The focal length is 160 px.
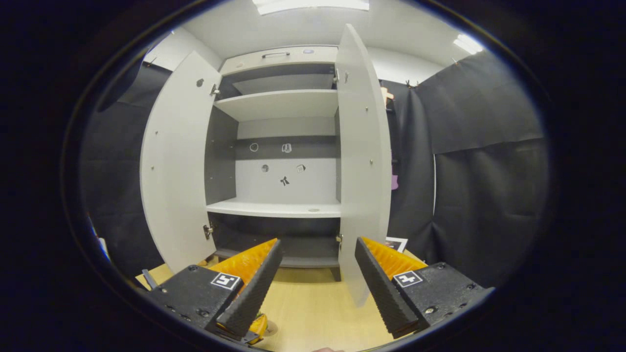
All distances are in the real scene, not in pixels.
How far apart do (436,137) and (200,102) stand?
1.327m

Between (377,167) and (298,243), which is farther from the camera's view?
(298,243)

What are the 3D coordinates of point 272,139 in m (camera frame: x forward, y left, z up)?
(0.763, 0.214, 0.239)

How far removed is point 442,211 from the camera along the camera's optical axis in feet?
2.608

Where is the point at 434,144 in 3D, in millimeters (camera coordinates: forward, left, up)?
(835, -851, 279)

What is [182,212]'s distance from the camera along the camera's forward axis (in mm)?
350

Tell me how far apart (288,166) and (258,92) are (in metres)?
0.491

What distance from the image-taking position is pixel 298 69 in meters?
0.486

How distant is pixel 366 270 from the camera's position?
105mm

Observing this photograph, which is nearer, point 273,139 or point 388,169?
point 388,169

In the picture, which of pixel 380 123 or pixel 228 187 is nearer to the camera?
pixel 380 123

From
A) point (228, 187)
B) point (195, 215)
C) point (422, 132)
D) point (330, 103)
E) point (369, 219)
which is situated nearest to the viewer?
point (369, 219)

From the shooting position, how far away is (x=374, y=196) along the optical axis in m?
0.216

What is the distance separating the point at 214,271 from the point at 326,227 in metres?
0.782

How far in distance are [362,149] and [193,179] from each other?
1.724 ft

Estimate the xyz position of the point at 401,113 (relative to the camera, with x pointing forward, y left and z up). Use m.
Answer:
(0.917, -0.640, 0.553)

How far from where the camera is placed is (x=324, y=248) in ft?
2.138

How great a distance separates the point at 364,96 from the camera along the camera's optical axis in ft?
0.752

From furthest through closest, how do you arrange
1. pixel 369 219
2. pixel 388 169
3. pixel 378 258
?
1. pixel 369 219
2. pixel 388 169
3. pixel 378 258

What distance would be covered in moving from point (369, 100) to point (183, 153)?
52.1cm

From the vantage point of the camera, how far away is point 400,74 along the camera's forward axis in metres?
0.935

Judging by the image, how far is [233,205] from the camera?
0.591 meters

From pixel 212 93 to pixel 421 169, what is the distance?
1284mm
